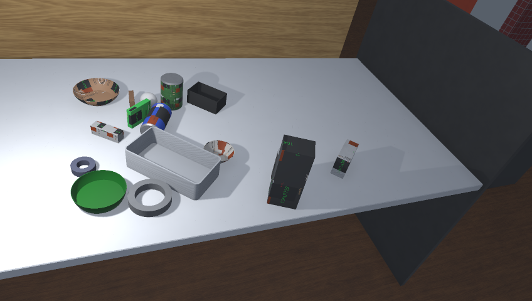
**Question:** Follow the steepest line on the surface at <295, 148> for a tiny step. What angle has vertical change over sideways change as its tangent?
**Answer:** 0 degrees

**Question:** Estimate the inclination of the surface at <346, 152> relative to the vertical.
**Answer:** 90 degrees

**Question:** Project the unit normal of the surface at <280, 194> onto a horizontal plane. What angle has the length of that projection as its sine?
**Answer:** 90 degrees

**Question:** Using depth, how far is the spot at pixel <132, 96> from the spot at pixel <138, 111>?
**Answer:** 8.5 cm

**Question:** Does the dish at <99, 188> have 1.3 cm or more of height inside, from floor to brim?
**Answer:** yes

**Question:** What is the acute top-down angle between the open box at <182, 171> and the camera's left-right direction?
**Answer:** 25 degrees

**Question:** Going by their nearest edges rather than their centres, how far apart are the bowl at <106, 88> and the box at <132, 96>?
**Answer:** 2.9 cm

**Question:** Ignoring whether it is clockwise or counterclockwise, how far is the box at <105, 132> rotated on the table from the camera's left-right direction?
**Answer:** 18 degrees

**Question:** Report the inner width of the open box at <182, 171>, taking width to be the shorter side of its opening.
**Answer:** 12.1 cm

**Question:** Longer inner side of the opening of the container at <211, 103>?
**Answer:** 11.6 cm

